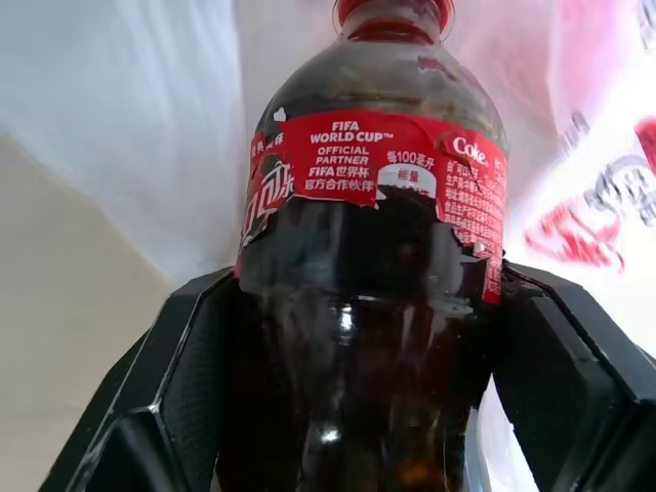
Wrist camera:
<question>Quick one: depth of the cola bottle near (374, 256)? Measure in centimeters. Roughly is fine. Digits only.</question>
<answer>7</answer>
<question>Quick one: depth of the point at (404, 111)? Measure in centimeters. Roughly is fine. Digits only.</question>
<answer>7</answer>
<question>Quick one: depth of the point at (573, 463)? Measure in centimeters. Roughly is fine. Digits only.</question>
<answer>6</answer>
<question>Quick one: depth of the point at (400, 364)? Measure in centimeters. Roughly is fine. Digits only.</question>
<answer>7</answer>
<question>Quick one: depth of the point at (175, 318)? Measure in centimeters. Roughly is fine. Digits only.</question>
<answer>7</answer>
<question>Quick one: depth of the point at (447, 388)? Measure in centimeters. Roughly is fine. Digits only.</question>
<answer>7</answer>
